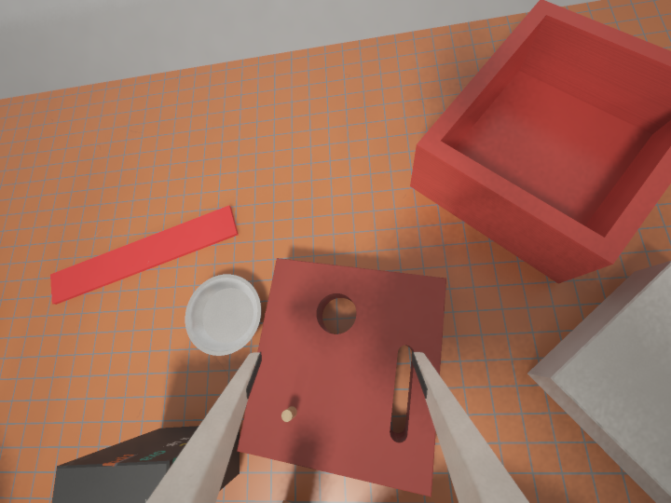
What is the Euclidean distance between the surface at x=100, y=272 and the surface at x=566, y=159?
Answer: 12.7 in.
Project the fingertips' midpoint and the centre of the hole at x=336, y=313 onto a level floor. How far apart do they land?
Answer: 0.9 in.
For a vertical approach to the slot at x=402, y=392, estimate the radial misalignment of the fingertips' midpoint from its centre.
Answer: 1.4 in.
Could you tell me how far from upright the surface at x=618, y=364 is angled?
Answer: 90°.
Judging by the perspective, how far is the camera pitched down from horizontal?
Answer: 72°.
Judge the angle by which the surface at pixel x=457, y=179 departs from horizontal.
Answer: 90°.
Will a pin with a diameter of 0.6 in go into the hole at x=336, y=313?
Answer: Yep.
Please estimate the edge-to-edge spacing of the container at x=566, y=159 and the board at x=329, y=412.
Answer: 1.7 in.
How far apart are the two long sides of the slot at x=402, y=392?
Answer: 0.4 in.
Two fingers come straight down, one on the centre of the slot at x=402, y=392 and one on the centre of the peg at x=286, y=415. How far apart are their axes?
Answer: 2.4 in.
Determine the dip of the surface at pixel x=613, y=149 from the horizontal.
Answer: 0°.
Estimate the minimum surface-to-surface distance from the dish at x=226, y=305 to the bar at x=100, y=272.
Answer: 1.1 in.
